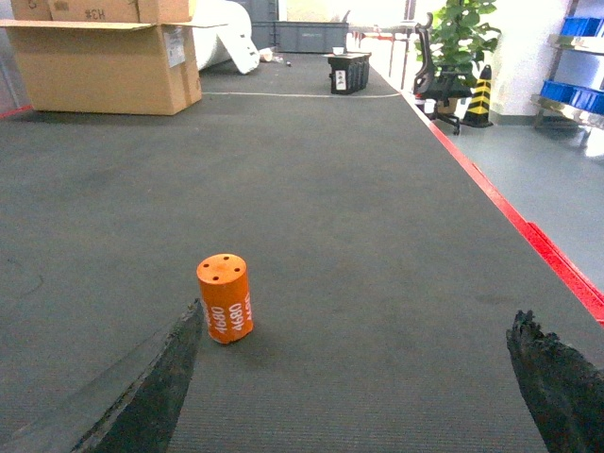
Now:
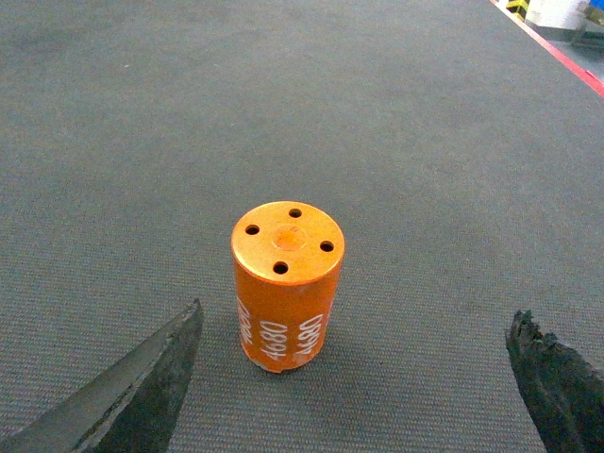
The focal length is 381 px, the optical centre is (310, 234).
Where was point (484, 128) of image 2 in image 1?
[381, 210]
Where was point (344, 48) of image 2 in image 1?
[298, 163]
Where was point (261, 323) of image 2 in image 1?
[212, 308]
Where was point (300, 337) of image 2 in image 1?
[231, 316]
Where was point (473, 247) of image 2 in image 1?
[349, 280]
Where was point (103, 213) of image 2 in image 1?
[136, 276]
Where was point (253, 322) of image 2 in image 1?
[208, 309]
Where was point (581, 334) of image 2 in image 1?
[399, 319]
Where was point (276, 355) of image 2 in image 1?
[222, 329]
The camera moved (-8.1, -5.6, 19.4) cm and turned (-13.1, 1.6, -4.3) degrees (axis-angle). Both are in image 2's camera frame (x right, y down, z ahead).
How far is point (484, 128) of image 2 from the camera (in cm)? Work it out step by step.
Same point in image 1: (381, 210)
Lens distortion: small
Corrected for the turn = (381, 210) rotated by (13.1, -1.6, 4.3) degrees = (378, 125)
Disparity in x = 378 − 484 = -106 px
Pixels from centre = 378 − 310 = 68 px
Depth = (focal length × move right − pixels from centre × move ahead) ÷ disparity = (381 × (-8.1) − 68 × 19.4) ÷ (-106) = (-3086.1 − 1319.2) ÷ (-106) = -4405.3 ÷ (-106) = 41.6 cm
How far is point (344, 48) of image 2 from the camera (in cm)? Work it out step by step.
Same point in image 1: (298, 163)
Lens distortion: small
Corrected for the turn = (298, 163) rotated by (13.1, -1.6, 4.3) degrees = (295, 66)
Disparity in x = 295 − 344 = -49 px
Pixels from centre = 295 − 310 = -15 px
Depth = (focal length × move right − pixels from centre × move ahead) ÷ disparity = (381 × (-8.1) − (-15) × 19.4) ÷ (-49) = (-3086.1 − (-291)) ÷ (-49) = -2795.1 ÷ (-49) = 57.0 cm
